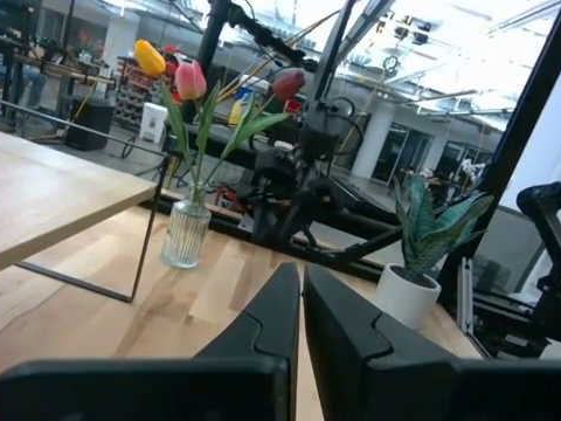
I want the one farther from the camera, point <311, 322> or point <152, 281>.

Point <152, 281>, it's more distant.

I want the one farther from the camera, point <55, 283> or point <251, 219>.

Point <251, 219>, it's more distant.

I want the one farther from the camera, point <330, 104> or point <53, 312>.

Point <330, 104>, it's more distant.

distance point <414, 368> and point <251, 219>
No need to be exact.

Approximately 0.72m.

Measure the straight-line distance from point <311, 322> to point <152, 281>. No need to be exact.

I'd say 0.44m.

